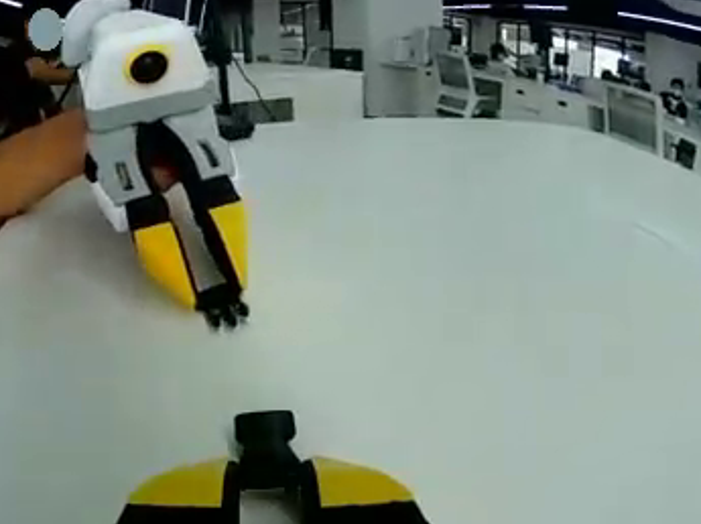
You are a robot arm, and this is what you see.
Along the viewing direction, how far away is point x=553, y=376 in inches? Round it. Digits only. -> 7
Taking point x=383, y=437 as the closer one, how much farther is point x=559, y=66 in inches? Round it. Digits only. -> 166
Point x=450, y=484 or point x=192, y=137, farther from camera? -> point x=192, y=137
